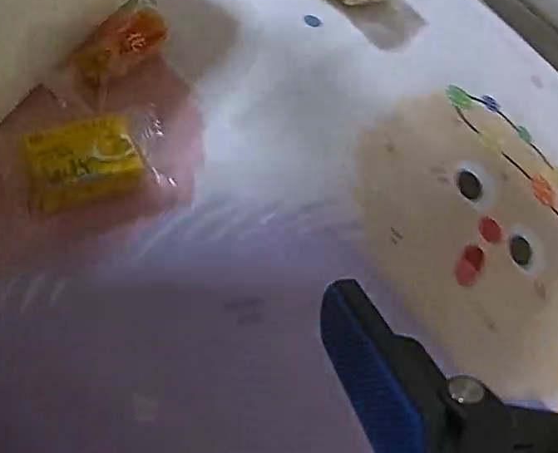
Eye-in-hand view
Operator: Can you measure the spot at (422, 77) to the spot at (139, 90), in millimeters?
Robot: 165
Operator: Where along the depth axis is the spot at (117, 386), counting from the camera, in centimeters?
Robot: 16.0
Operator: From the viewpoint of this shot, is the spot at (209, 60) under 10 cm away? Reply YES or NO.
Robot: NO.
